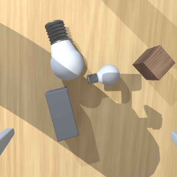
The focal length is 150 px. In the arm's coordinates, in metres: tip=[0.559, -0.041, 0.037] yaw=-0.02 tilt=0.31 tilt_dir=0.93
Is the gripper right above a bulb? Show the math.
Bulb: pixel (105, 75)
Going straight down, the gripper lands at: (76, 102)
Gap right in the picture ≈ 0.037 m
Gap up in the picture ≈ 0.041 m
Picture right, in the arm's axes = (cos(yaw), sin(yaw)) = (cos(-0.02), sin(-0.02)) = (1.000, -0.020)
Picture up, in the arm's axes = (-sin(yaw), cos(yaw)) = (0.020, 1.000)
Move = gap right × picture right + gap up × picture up = 0.037 × (1.000, -0.020) + 0.041 × (0.020, 1.000) = (0.038, 0.040) m
New position = tip + move = (0.559, -0.041) + (0.038, 0.040) = (0.597, -0.001) m
Length of the move = √(0.038² + 0.040²) = 0.055 m
Lined up (within 0.02 m)? 0.055 ≥ 0.02, so no
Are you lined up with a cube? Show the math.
Cube: pixel (153, 63)
Going straight down, the gripper lands at: (76, 102)
Gap right in the picture ≈ 0.104 m
Gap up in the picture ≈ 0.058 m
Picture right, in the arm's axes = (cos(yaw), sin(yaw)) = (cos(-0.02), sin(-0.02)) = (1.000, -0.020)
Picture up, in the arm's axes = (-sin(yaw), cos(yaw)) = (0.020, 1.000)
Move = gap right × picture right + gap up × picture up = 0.104 × (1.000, -0.020) + 0.058 × (0.020, 1.000) = (0.105, 0.056) m
New position = tip + move = (0.559, -0.041) + (0.105, 0.056) = (0.664, 0.015) m
Length of the move = √(0.105² + 0.056²) = 0.119 m
Lined up (within 0.02 m)? 0.119 ≥ 0.02, so no
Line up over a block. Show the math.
Block: pixel (61, 113)
Going straight down, the gripper lands at: (76, 102)
Gap right in the picture ≈ -0.021 m
Gap up in the picture ≈ -0.008 m
Picture right, in the arm's axes = (cos(yaw), sin(yaw)) = (cos(-0.02), sin(-0.02)) = (1.000, -0.020)
Picture up, in the arm's axes = (-sin(yaw), cos(yaw)) = (0.020, 1.000)
Move = gap right × picture right + gap up × picture up = -0.021 × (1.000, -0.020) + (-0.008) × (0.020, 1.000) = (-0.021, -0.008) m
New position = tip + move = (0.559, -0.041) + (-0.021, -0.008) = (0.538, -0.049) m
Length of the move = √((-0.021)² + (-0.008)²) = 0.022 m
Lined up before the move (within 0.02 m)? 0.022 ≥ 0.02, so no
